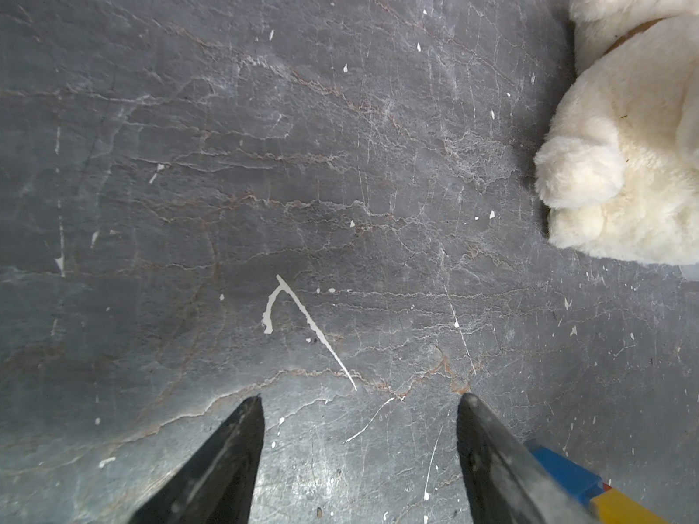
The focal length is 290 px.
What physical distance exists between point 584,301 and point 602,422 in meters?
0.107

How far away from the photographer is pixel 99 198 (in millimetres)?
113

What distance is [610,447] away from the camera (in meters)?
0.270

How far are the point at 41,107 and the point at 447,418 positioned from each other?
0.236m

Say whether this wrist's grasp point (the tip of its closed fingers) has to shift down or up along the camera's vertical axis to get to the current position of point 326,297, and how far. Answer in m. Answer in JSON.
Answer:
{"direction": "up", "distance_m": 0.030}

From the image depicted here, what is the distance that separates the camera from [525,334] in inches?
8.64

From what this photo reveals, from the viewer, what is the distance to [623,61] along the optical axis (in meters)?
0.192

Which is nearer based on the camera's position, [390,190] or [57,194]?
[57,194]

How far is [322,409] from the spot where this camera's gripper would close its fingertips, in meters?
0.059

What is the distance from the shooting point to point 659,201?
7.48 inches

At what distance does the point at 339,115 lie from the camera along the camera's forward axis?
0.156 meters

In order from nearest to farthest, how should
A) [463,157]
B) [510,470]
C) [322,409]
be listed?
[510,470]
[322,409]
[463,157]

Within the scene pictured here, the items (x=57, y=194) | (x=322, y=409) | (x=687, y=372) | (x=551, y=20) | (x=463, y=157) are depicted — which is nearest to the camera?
(x=57, y=194)

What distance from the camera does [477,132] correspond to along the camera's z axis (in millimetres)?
202

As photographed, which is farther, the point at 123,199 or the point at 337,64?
the point at 337,64

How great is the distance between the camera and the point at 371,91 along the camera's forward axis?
6.48 inches

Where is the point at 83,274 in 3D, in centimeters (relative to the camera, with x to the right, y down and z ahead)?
(-9.7, 0.4, 11.1)

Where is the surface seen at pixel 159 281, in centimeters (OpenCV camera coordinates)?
(-7.6, 0.7, 12.1)

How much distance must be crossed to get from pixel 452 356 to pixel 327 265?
0.101 meters

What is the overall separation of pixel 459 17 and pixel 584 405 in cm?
31.2

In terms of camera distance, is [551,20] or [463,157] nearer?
[463,157]

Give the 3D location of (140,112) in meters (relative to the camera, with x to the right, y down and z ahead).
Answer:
(-0.083, -0.056, 0.118)

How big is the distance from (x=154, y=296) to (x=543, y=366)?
0.863ft

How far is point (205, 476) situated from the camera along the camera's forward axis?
2.60 inches

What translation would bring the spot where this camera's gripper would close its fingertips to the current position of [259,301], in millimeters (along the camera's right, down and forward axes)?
(-45, -30, 40)

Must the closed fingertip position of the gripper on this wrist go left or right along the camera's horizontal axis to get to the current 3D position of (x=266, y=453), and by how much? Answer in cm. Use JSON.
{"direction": "left", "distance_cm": 4.1}

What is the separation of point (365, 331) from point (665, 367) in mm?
406
